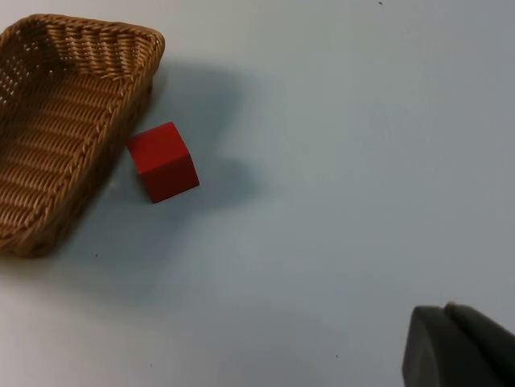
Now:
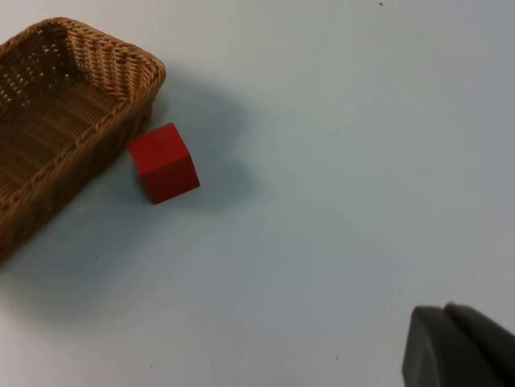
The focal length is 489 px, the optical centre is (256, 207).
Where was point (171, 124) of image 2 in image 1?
[171, 123]
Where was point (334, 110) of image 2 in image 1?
[334, 108]
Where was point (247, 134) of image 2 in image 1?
[247, 132]
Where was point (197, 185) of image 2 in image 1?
[197, 183]
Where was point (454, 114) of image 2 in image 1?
[454, 112]
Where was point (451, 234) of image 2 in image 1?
[452, 232]
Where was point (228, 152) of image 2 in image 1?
[228, 150]
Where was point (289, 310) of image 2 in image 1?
[289, 308]
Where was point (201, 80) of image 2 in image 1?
[201, 78]
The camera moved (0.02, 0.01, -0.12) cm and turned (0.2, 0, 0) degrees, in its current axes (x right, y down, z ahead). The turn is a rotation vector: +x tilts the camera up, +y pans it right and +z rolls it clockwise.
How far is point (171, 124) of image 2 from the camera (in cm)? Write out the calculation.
In image 1: (171, 123)
Lens distortion: small
Without the rotation = (171, 123) rotated by (-0.2, 0, 0) degrees = (171, 125)
Disparity in y = 125 - 124 = 1 px, too small to triangulate
Depth: about 47.4 cm
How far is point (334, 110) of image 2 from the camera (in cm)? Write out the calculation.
In image 1: (334, 108)
Lens distortion: small
Without the rotation = (334, 108) rotated by (-0.2, 0, 0) degrees = (334, 110)
Disparity in x = 334 - 334 = 0 px, too small to triangulate
Depth: about 53.4 cm
